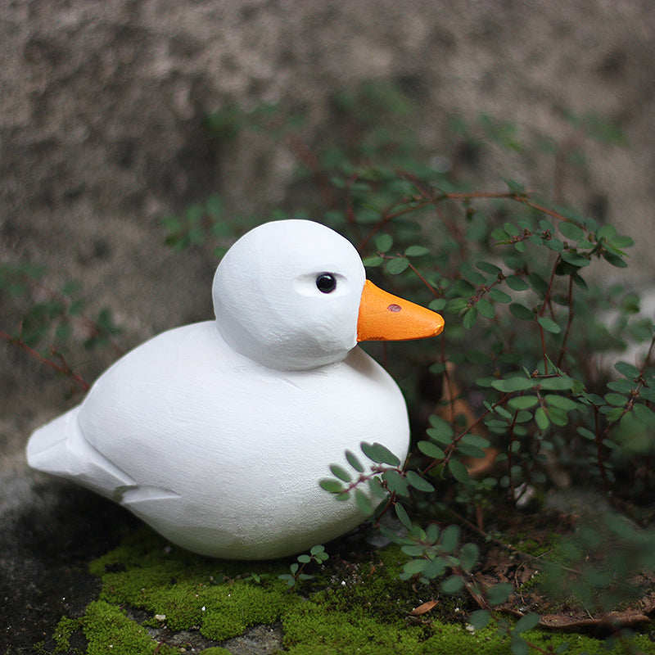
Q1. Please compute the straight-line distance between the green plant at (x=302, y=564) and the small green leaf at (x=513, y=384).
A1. 118 millimeters.

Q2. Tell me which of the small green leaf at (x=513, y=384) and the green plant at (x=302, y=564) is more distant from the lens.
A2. The green plant.

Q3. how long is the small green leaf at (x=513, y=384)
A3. 15 millimeters.

